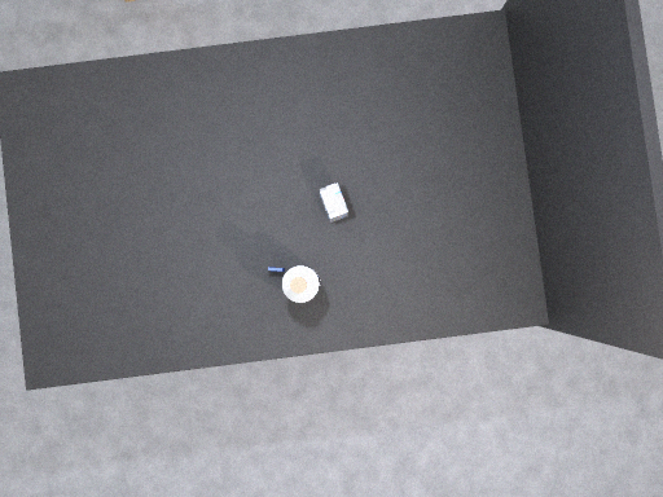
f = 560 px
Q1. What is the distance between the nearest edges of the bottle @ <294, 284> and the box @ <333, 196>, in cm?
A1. 11

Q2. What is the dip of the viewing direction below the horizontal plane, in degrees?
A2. 88

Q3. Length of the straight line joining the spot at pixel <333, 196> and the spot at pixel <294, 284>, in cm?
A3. 23

